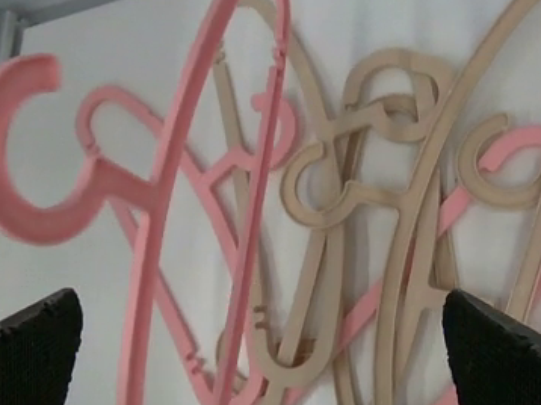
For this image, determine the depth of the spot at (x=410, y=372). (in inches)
Looks like 18.4 in.

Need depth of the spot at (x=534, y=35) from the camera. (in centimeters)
Roughly 48.6 cm.

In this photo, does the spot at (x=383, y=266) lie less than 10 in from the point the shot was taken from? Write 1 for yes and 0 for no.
0

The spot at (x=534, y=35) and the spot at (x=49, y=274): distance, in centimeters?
Straight line: 56.2 cm.

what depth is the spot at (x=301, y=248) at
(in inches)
About 21.2 in.

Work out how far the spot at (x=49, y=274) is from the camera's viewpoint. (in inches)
27.1 in from the camera.

